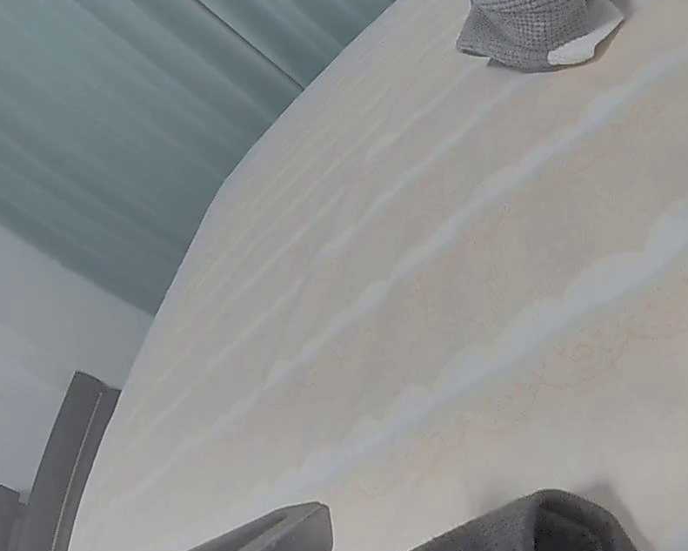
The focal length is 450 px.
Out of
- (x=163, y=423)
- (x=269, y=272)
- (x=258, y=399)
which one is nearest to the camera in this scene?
(x=258, y=399)

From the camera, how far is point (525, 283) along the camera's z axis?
143 mm

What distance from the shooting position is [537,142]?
0.590 ft

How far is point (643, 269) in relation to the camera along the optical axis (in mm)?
105

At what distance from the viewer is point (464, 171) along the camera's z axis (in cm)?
22.0

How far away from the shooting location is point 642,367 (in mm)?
92

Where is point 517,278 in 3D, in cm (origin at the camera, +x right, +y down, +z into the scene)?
(5.9, 0.1, 14.7)

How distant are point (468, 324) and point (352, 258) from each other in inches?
4.96

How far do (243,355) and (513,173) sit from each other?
25.0 centimetres

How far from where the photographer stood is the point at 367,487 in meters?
0.159

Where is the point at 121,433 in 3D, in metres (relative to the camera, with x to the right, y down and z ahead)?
(-0.381, 0.247, 0.746)

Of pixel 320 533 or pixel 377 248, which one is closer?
pixel 320 533

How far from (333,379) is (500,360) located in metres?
0.103

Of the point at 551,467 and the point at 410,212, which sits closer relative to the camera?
the point at 551,467

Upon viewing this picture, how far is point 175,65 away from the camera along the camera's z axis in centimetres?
156.5

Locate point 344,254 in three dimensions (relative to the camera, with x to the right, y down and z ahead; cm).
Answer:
(0.0, -1.3, 28.8)

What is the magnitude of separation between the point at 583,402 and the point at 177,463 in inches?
14.46

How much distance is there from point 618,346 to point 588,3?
18.3cm

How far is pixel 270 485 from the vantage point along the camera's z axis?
0.223 m

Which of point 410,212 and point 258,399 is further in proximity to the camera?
point 258,399

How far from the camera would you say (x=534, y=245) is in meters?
0.149

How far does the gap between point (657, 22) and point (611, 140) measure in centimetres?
8.2

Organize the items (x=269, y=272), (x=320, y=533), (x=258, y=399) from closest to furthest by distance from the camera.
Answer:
(x=320, y=533) < (x=258, y=399) < (x=269, y=272)
